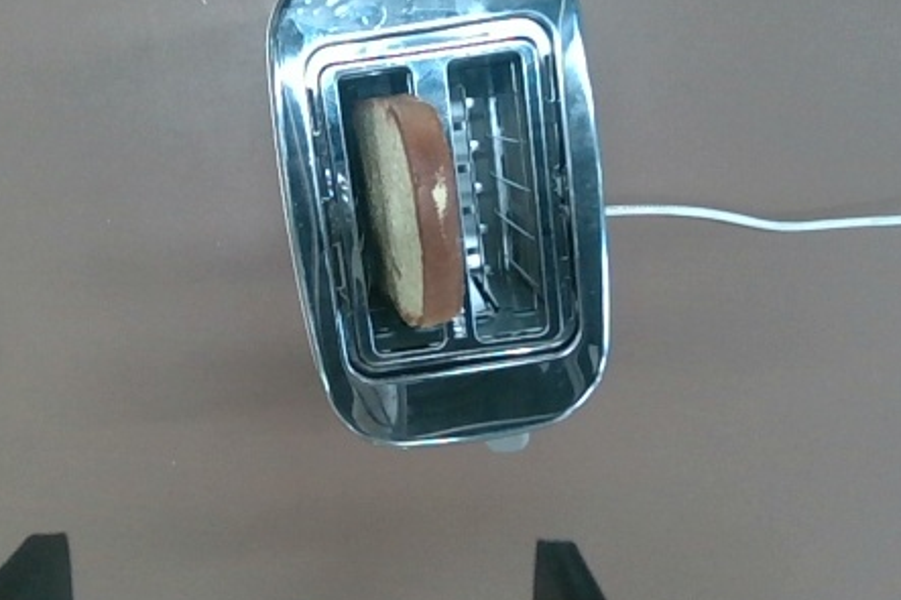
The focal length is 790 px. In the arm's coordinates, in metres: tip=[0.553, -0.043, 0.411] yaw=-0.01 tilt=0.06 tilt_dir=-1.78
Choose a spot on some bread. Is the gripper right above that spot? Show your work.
Bread: at (409, 204)
Where the gripper would land: (342, 311)
Offset right in the picture: about 0.031 m
Offset up in the picture: about 0.057 m
Picture right, in the arm's axes = (cos(yaw), sin(yaw)) = (cos(-0.01), sin(-0.01)) = (1.000, -0.010)
Picture up, in the arm's axes = (-sin(yaw), cos(yaw)) = (0.010, 1.000)
Move = offset right * picture right + offset up * picture up = 0.031 * (1.000, -0.010) + 0.057 * (0.010, 1.000) = (0.032, 0.057) m
Target = tip + move = (0.553, -0.043) + (0.032, 0.057) = (0.585, 0.014) m
Length of the move = sqrt(0.032^2 + 0.057^2) = 0.065 m
Lined up (within 0.02 m)? 0.065 >= 0.02, so no
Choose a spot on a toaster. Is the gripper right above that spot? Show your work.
Toaster: at (440, 5)
Where the gripper would land: (342, 311)
Offset right in the picture: about 0.048 m
Offset up in the picture: about 0.145 m
Picture right, in the arm's axes = (cos(yaw), sin(yaw)) = (cos(-0.01), sin(-0.01)) = (1.000, -0.010)
Picture up, in the arm's axes = (-sin(yaw), cos(yaw)) = (0.010, 1.000)
Move = offset right * picture right + offset up * picture up = 0.048 * (1.000, -0.010) + 0.145 * (0.010, 1.000) = (0.049, 0.145) m
Target = tip + move = (0.553, -0.043) + (0.049, 0.145) = (0.602, 0.102) m
Length of the move = sqrt(0.049^2 + 0.145^2) = 0.153 m
Lined up (within 0.02 m)? 0.153 >= 0.02, so no
